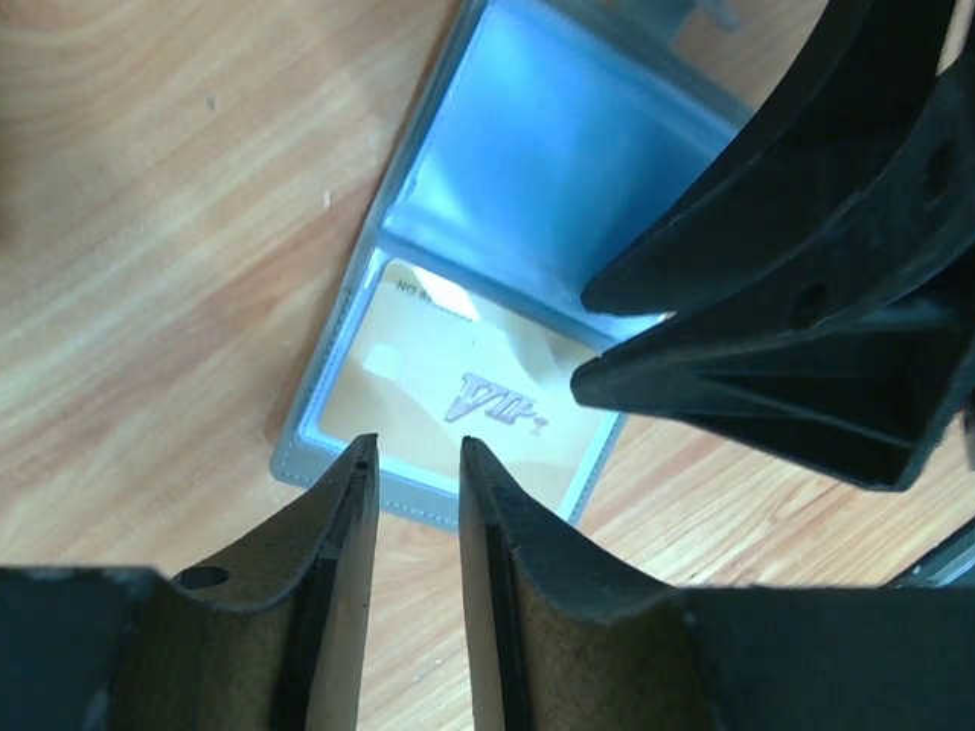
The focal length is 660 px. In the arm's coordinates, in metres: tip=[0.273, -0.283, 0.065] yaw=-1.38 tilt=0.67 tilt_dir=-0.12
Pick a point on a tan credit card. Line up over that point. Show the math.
Tan credit card: pixel (453, 372)
Spot straight below the gripper: (380, 392)
Gap right in the image ~ 0.022 m
Gap up in the image ~ 0.005 m
Image right, in the arm's axes = (cos(yaw), sin(yaw)) = (cos(-1.38), sin(-1.38)) = (0.190, -0.982)
Image up, in the arm's axes = (-sin(yaw), cos(yaw)) = (0.982, 0.190)
Move = gap right * image right + gap up * image up = 0.022 * (0.190, -0.982) + 0.005 * (0.982, 0.190) = (0.009, -0.021) m
New position = tip + move = (0.273, -0.283) + (0.009, -0.021) = (0.282, -0.304) m
Distance to move = sqrt(0.009**2 + (-0.021)**2) = 0.023 m
Lined up already (within 0.02 m)? 0.023 >= 0.02, so no
